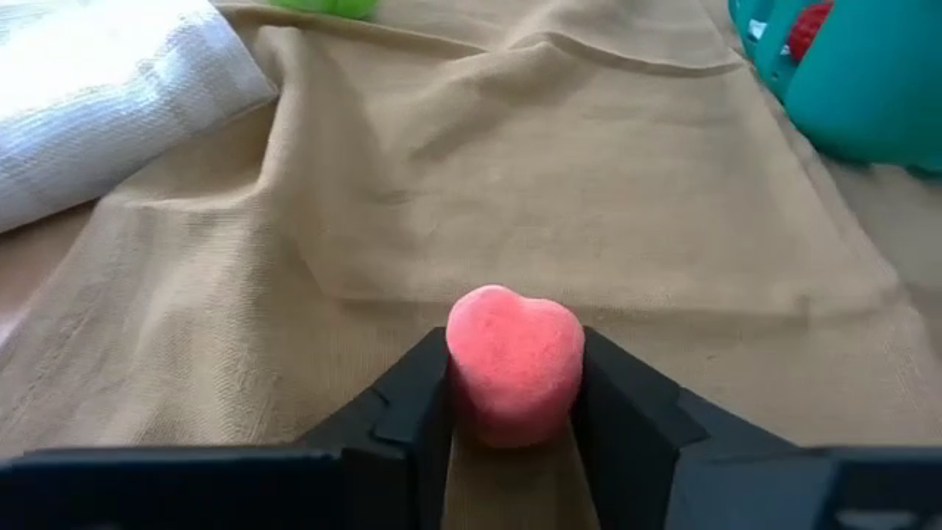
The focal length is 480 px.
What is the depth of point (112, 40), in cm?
13.4
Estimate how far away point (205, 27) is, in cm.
13.3
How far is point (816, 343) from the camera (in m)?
0.12
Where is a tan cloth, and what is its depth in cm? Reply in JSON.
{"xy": [540, 146], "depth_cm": 16.1}
